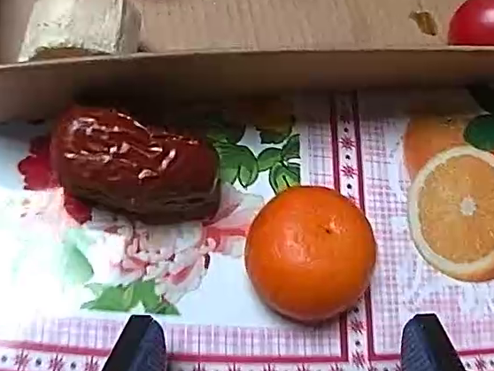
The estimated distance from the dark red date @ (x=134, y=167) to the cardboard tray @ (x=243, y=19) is 7.2 centimetres.
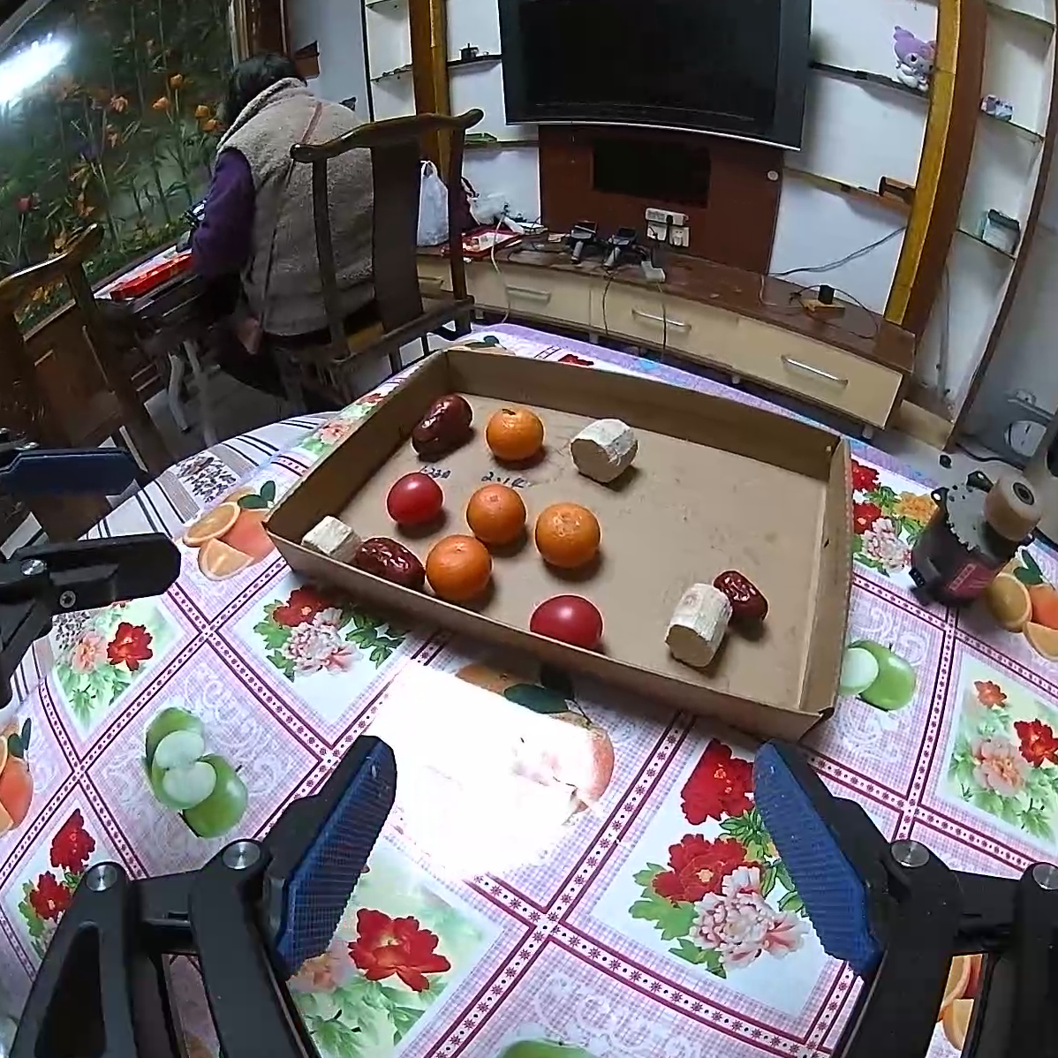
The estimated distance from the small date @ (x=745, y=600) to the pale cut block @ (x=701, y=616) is 3.1 centimetres.
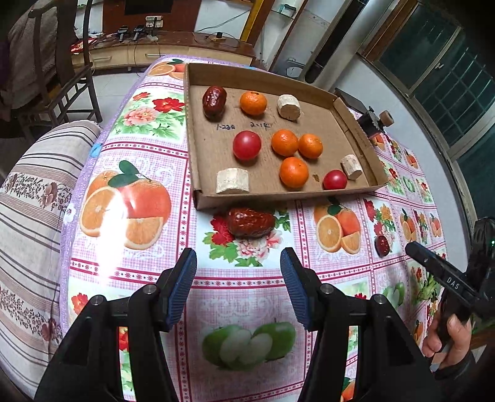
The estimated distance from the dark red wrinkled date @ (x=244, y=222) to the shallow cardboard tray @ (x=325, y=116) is 29.2 centimetres.
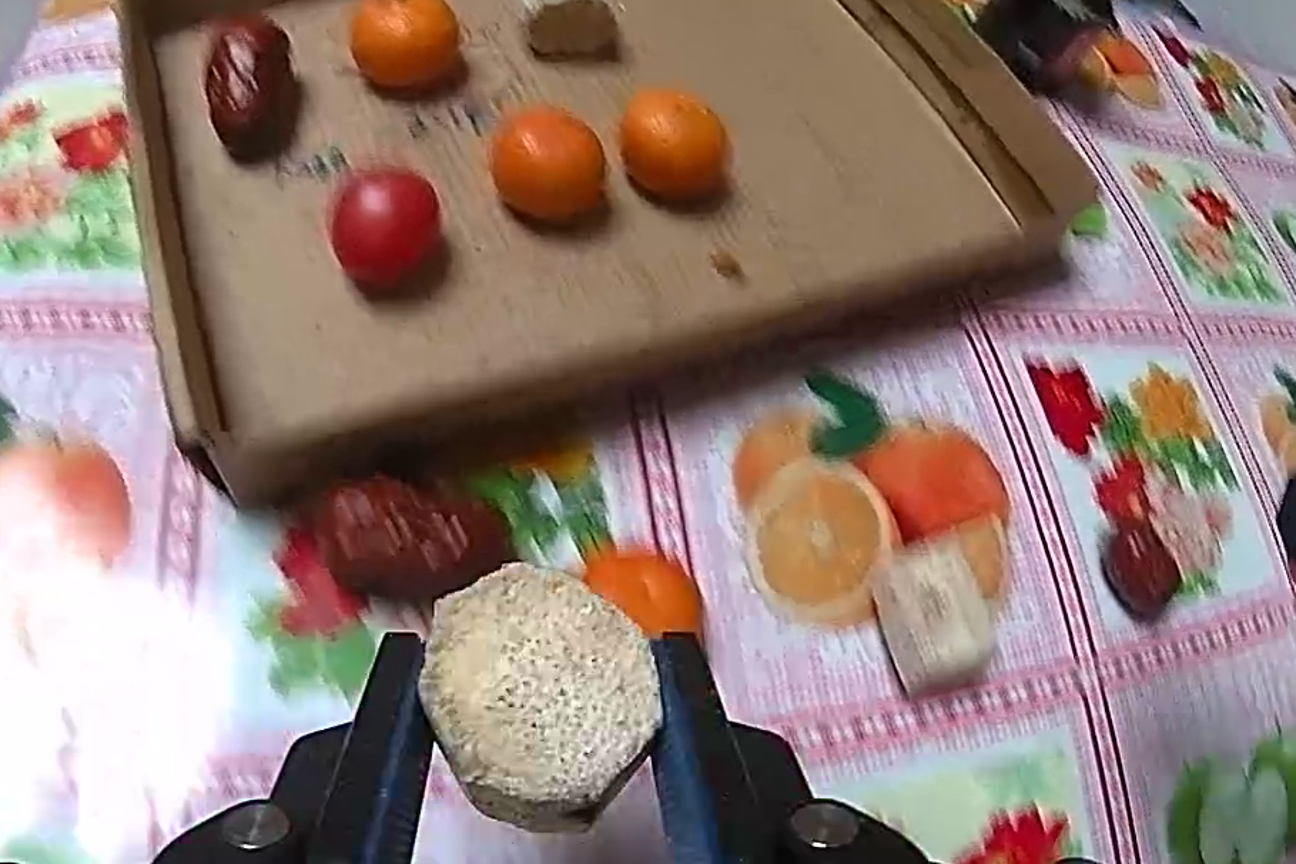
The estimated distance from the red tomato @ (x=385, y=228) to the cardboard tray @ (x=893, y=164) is 19.3 centimetres.
